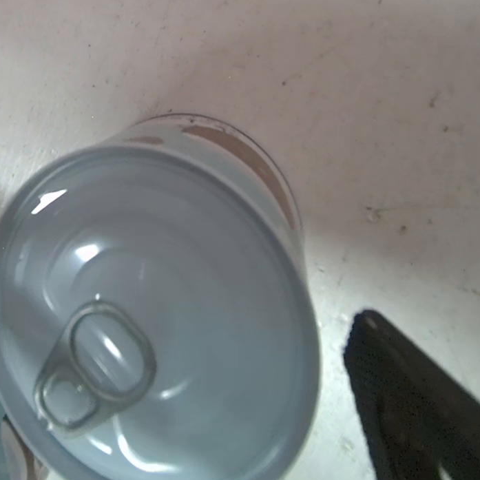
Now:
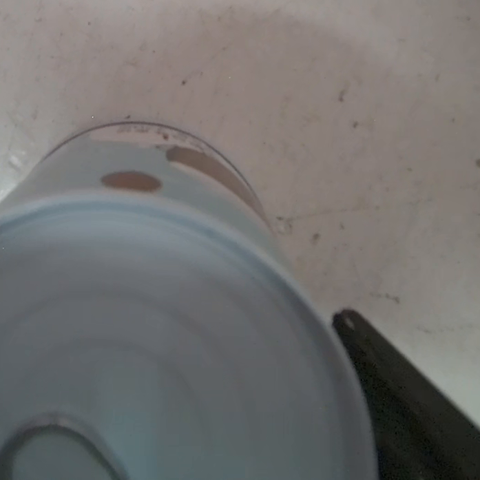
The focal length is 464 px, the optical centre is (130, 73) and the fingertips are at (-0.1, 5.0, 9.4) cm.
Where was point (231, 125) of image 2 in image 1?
[326, 123]
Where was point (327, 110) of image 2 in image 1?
[418, 114]
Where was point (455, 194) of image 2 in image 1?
out of view
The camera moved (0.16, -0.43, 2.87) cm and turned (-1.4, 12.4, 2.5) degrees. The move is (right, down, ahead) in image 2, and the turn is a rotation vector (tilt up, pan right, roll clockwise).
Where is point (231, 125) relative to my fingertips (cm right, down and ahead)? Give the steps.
Same point in image 1: (326, 123)
Lens distortion: small
Without the rotation = (326, 123) rotated by (1.4, -12.4, -2.5) degrees = (217, 103)
Disparity in y = 103 − 125 = -22 px
Pixels from centre = 103 − 73 = 30 px
Depth = (focal length × move down − pixels from centre × move ahead) / disparity = (464 × (-0.43) − 30 × 2.87) / (-22) = (-199.52 − 86.1) / (-22) = -285.62 / (-22) = 13.0 cm
Right of the camera = (x − centre x) × depth / focal length = (231 − 130) × 13.0 / 464 = 2.8 cm
Down from the camera = (y − centre y) × depth / focal length = (125 − 73) × 13.0 / 464 = 1.5 cm
Offset = (right, down, depth) − fingertips = (2.8, 1.5, 13.0) − (-0.1, 5.0, 9.4) = (2.9, -3.5, 3.6) cm
Between the fingers? no
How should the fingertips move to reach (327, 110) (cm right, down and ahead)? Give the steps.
Same point in image 1: (418, 114)
Lens distortion: small
Without the rotation = (418, 114) rotated by (1.4, -12.4, -2.5) degrees = (294, 90)
Disparity in x = 294 − 327 = -33 px
Pixels from centre = 294 − 130 = 164 px
Depth = (focal length × move right − pixels from centre × move ahead) / disparity = (464 × 0.16 − 164 × 2.87) / (-33) = (74.24 − 470.68) / (-33) = -396.44 / (-33) = 12.0 cm
Right of the camera = (x − centre x) × depth / focal length = (327 − 130) × 12.0 / 464 = 5.1 cm
Down from the camera = (y − centre y) × depth / focal length = (110 − 73) × 12.0 / 464 = 1.0 cm
Offset = (right, down, depth) − fingertips = (5.1, 1.0, 12.0) − (-0.1, 5.0, 9.4) = (5.2, -4.0, 2.6) cm
Between the fingers? no
